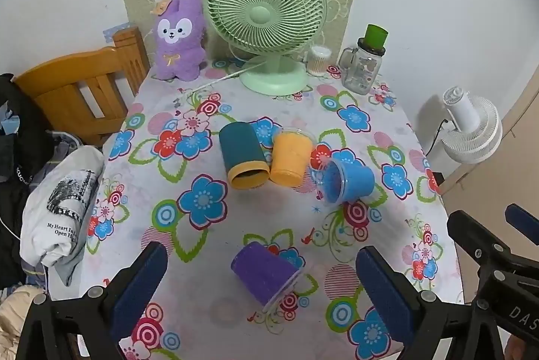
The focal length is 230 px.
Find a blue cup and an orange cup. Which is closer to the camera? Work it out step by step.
Blue cup: at (342, 181), depth ~ 32.0 cm
Orange cup: at (294, 144), depth ~ 35.8 cm
Compare the depths: 32.0 < 35.8
Closer to the camera: blue cup
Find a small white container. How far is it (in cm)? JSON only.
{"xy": [318, 54], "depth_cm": 51.8}
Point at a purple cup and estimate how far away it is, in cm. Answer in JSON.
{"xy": [265, 274], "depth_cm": 26.0}
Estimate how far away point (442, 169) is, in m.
1.185
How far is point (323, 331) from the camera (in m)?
0.271
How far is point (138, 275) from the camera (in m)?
0.079
